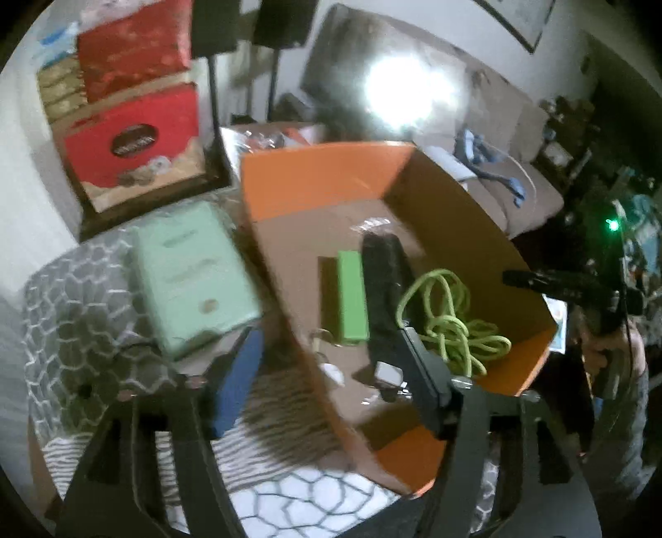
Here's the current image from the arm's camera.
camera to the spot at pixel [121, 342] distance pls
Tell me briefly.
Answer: Its depth is about 186 mm.
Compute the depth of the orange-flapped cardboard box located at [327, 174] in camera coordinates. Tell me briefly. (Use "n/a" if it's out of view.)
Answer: The orange-flapped cardboard box located at [327, 174] sits about 291 mm away.
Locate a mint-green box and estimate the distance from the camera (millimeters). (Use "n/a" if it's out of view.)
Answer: [190, 277], 162 mm
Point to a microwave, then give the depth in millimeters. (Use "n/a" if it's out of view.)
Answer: n/a
